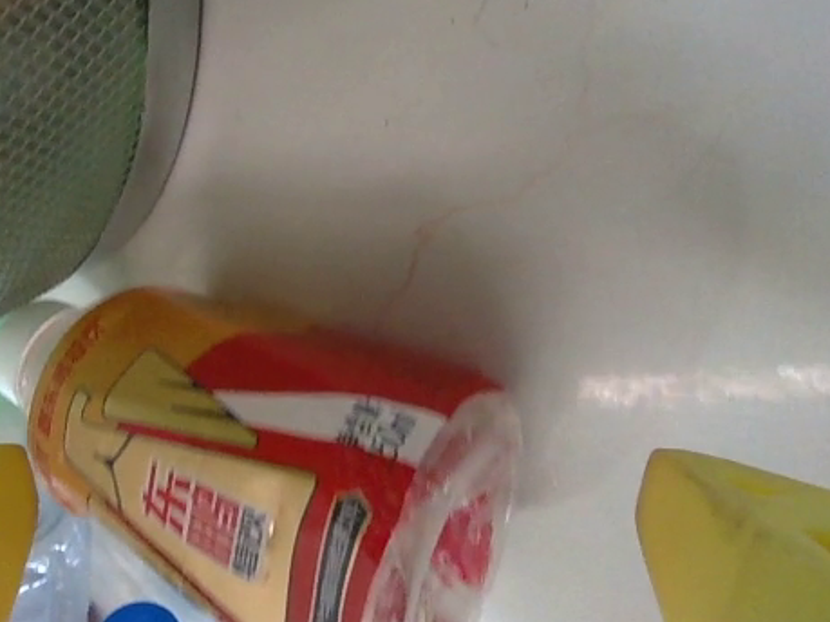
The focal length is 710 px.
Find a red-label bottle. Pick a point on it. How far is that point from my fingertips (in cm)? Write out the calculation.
Where the fingertips would meet: pixel (337, 481), depth ≈ 9.4 cm
Red-label bottle: pixel (268, 489), depth ≈ 11.7 cm
Forward = object depth − fingertip depth = 11.7 − 9.4 = 2.3 cm
Right of the fingertips ≈ -1.1 cm
Down from the fingertips ≈ 1.0 cm
Straight-line distance = √(forward² + right² + down²) = √(2.3² + (-1.1)² + 1.0²) = 2.7 cm
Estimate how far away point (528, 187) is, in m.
0.13
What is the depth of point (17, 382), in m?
0.18
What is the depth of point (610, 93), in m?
0.12
